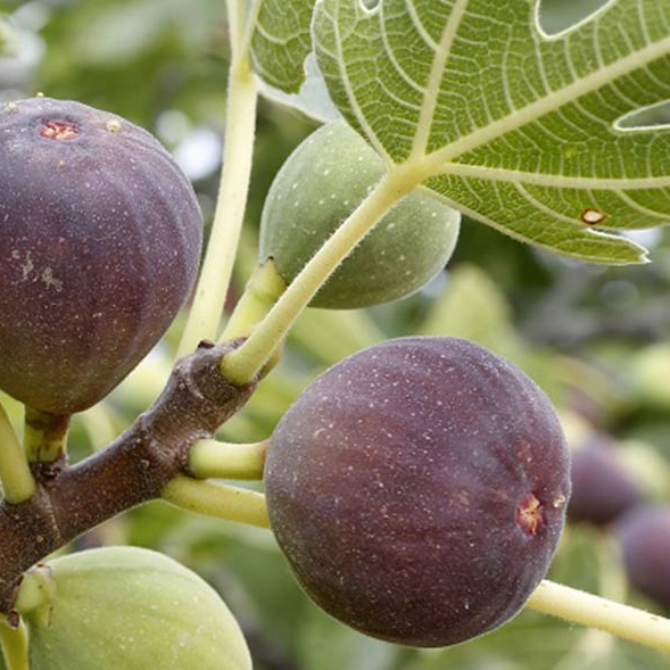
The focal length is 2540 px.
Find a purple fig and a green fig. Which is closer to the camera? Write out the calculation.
Purple fig: pixel (50, 246), depth ≈ 38.0 cm
Green fig: pixel (328, 207), depth ≈ 44.7 cm
Comparison: 38.0 < 44.7
Answer: purple fig
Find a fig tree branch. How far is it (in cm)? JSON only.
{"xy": [82, 494], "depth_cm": 40.6}
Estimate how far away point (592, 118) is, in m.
0.387
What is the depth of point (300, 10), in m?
0.426
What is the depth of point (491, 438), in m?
0.378
